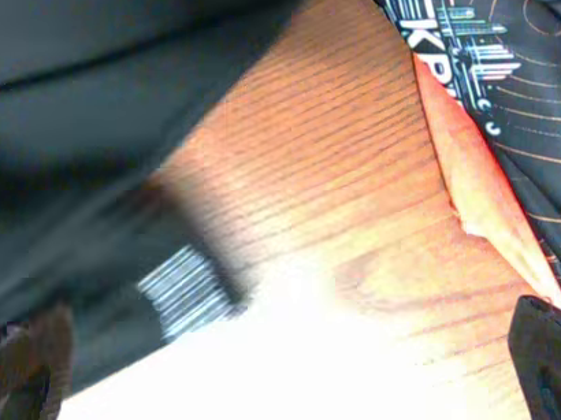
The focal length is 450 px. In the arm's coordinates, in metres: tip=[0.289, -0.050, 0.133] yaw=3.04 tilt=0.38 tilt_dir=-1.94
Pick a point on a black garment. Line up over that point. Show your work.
Black garment: pixel (502, 0)
Spot straight below the gripper: (260, 219)
Offset right in the image ≈ 0.111 m
Offset up in the image ≈ 0.107 m
Image right, in the arm's axes = (cos(yaw), sin(yaw)) = (cos(3.04), sin(3.04)) = (-0.995, 0.101)
Image up, in the arm's axes = (-sin(yaw), cos(yaw)) = (-0.101, -0.995)
Move = offset right * image right + offset up * image up = 0.111 * (-0.995, 0.101) + 0.107 * (-0.101, -0.995) = (-0.121, -0.095) m
Target = tip + move = (0.289, -0.050) + (-0.121, -0.095) = (0.168, -0.145) m
Distance to move = sqrt((-0.121)^2 + (-0.095)^2) = 0.154 m
Lined up before moving (within 0.02 m)? 0.154 >= 0.02, so no
